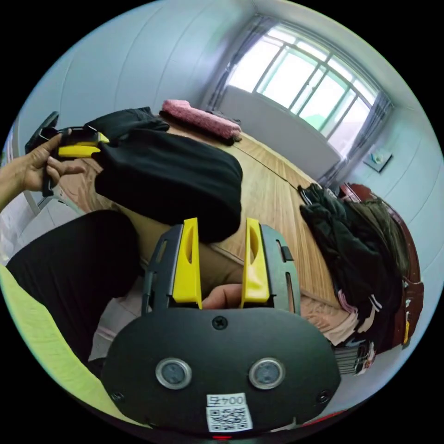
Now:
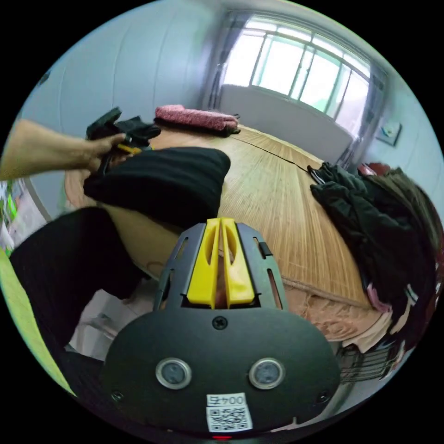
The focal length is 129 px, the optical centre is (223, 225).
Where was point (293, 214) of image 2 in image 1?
[288, 233]
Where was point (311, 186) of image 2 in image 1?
[301, 206]
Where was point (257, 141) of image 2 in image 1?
[256, 153]
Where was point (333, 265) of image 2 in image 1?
[314, 274]
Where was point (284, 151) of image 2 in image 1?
[278, 167]
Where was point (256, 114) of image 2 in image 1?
[254, 121]
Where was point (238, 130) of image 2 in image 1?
[240, 138]
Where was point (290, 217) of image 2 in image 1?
[286, 235]
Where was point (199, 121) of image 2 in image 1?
[208, 125]
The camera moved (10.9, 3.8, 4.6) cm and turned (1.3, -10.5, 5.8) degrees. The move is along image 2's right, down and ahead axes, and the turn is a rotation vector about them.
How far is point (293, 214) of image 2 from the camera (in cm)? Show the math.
In image 1: (288, 233)
Lens distortion: too large to triangulate
Depth ≈ 31.4 cm
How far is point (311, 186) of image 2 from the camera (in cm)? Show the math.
In image 1: (301, 206)
Lens distortion: too large to triangulate
Depth ≈ 46.5 cm
